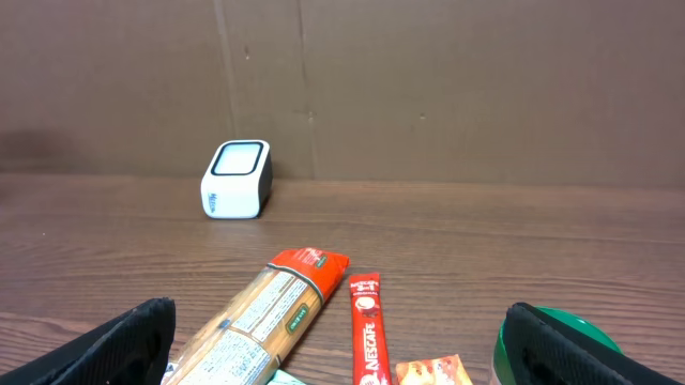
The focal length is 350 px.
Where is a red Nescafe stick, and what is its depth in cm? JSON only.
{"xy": [371, 364], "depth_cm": 27.8}
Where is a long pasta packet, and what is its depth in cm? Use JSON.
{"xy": [233, 353], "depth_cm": 26.2}
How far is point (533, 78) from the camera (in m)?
0.520
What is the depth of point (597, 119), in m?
0.525
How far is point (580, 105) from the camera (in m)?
0.522
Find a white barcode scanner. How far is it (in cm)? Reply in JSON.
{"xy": [239, 175], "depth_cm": 52.1}
